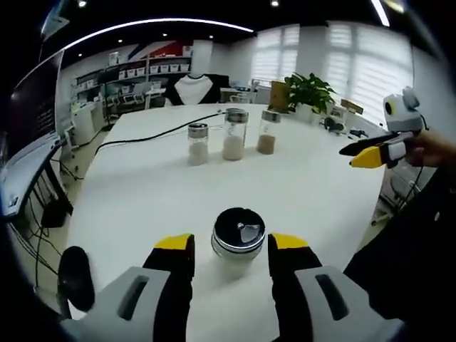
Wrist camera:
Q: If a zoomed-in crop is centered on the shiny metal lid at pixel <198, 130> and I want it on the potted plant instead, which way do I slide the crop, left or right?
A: right
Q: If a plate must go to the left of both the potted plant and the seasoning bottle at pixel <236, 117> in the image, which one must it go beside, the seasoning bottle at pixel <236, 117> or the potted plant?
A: the seasoning bottle
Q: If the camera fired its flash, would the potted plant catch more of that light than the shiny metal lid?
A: no
